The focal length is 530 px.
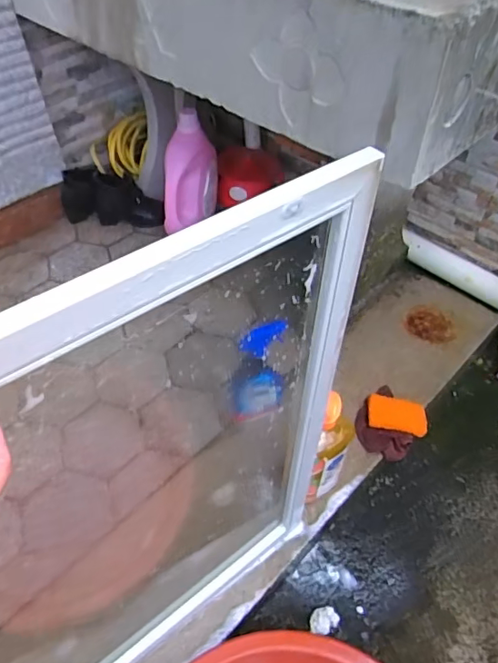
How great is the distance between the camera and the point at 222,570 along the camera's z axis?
3.182 feet

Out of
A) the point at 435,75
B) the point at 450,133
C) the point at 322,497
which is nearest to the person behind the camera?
the point at 435,75

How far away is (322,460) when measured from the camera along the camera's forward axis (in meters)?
0.934

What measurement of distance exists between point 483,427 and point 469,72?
0.899m

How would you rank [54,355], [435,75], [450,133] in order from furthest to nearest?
[450,133] → [435,75] → [54,355]

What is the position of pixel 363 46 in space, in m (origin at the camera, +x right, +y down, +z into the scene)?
(0.156, -0.388, 0.721)

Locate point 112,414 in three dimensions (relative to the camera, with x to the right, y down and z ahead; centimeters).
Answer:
(-31.3, 19.0, 121.0)

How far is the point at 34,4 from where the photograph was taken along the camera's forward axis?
1.257 metres

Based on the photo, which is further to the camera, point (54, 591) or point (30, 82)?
point (30, 82)

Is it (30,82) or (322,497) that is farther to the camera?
(30,82)

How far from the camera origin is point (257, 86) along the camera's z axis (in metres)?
0.894

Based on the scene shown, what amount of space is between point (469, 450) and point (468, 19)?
96.7 centimetres

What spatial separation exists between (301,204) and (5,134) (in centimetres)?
128.9

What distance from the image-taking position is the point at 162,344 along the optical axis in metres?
1.335

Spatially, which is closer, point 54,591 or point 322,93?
point 322,93

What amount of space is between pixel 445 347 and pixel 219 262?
43.75 inches

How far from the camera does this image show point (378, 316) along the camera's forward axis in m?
1.444

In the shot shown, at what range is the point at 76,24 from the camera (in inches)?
45.76

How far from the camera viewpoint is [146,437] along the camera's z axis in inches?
46.04

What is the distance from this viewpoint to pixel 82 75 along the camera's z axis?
1.561 m

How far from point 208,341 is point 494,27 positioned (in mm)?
890

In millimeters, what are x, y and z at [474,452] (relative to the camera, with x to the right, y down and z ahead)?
(549, 295, 1287)

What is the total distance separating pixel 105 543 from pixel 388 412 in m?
0.650
